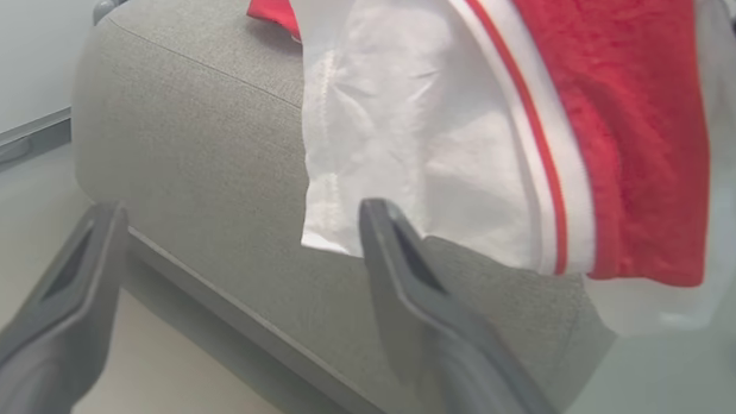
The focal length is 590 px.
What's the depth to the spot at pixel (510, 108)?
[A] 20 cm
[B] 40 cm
[A]
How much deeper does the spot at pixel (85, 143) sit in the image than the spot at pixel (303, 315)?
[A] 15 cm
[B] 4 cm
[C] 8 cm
[C]
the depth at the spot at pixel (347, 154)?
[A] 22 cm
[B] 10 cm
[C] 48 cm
[A]
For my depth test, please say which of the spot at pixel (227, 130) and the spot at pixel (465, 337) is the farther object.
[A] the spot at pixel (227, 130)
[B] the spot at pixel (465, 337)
[A]
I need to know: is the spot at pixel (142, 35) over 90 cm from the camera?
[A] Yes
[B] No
[B]
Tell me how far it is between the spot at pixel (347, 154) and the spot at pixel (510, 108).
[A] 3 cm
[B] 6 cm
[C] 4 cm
[B]
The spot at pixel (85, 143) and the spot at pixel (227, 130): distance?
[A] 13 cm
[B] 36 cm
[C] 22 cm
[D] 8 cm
[C]
